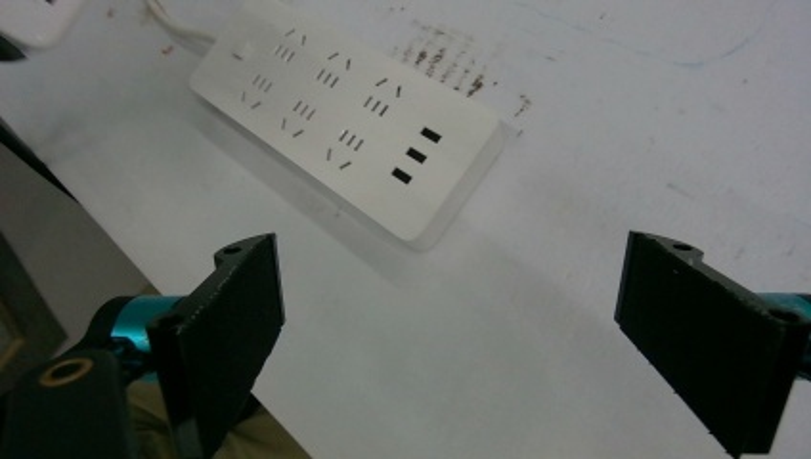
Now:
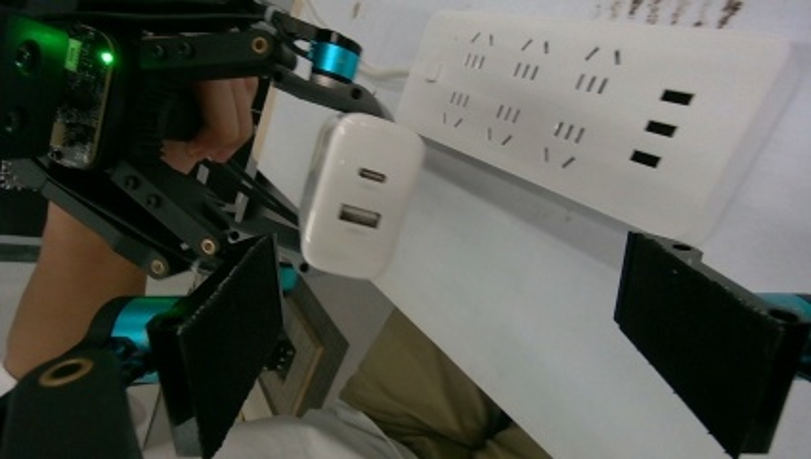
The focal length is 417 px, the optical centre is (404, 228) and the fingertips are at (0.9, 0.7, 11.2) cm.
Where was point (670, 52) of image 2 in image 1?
[433, 101]
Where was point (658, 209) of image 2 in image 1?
[404, 217]
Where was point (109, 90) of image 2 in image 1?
out of view
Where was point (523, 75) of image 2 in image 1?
[324, 81]
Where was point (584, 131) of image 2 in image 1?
[362, 142]
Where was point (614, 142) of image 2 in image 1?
[383, 157]
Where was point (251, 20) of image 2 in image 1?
out of view
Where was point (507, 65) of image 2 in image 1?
[313, 68]
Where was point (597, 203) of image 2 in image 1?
[361, 204]
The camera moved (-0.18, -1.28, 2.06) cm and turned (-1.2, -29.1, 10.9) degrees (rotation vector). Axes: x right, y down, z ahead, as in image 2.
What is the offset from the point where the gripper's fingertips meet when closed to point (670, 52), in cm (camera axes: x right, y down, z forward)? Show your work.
In image 1: (433, 101)
Lens distortion: small, but there's too little parallax to triangulate reliably
Estimated depth: about 18.0 cm
Right of the camera: about 11.6 cm
Down from the camera: about -7.7 cm
From the fingertips = (right, down, depth) - fingertips = (11.6, -7.7, 18.0) - (0.9, 0.7, 11.2) = (10.7, -8.4, 6.8) cm
Between the fingers? no
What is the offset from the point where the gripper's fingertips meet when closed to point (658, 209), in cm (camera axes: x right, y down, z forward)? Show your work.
In image 1: (404, 217)
Lens distortion: small, but there's too little parallax to triangulate reliably
Estimated depth: about 17.6 cm
Right of the camera = (x - centre x) * depth / focal length = (658 - 404) * 17.6 / 417 = 10.7 cm
Down from the camera = (y - centre y) * depth / focal length = (209 - 228) * 17.6 / 417 = -0.8 cm
From the fingertips = (right, down, depth) - fingertips = (10.7, -0.8, 17.6) - (0.9, 0.7, 11.2) = (9.8, -1.5, 6.4) cm
Between the fingers? no
